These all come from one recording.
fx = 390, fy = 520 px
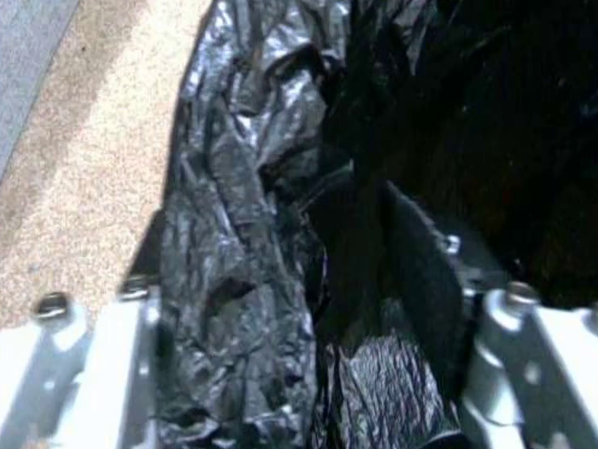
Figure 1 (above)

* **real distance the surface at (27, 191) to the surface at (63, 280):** 71 mm.
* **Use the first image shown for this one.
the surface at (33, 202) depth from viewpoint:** 326 mm.
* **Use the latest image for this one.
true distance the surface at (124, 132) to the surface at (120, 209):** 54 mm.
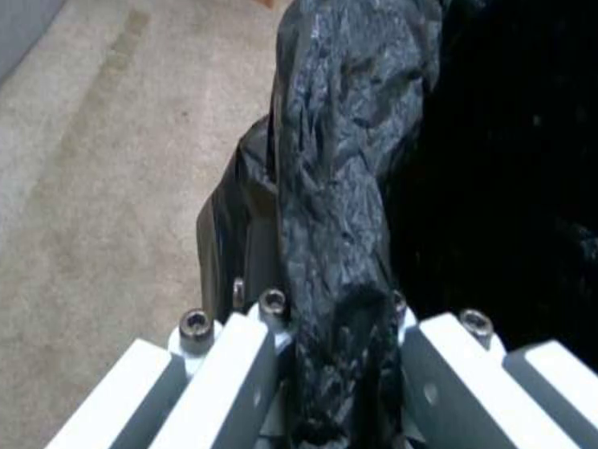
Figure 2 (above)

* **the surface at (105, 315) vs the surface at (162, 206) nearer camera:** The surface at (105, 315).
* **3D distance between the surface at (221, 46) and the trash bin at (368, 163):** 828 mm.
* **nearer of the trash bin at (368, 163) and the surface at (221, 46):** The trash bin at (368, 163).
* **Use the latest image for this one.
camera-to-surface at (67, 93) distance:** 622 mm.
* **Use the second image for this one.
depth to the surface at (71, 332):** 425 mm.
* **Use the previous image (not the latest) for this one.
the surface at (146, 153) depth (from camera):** 343 mm.
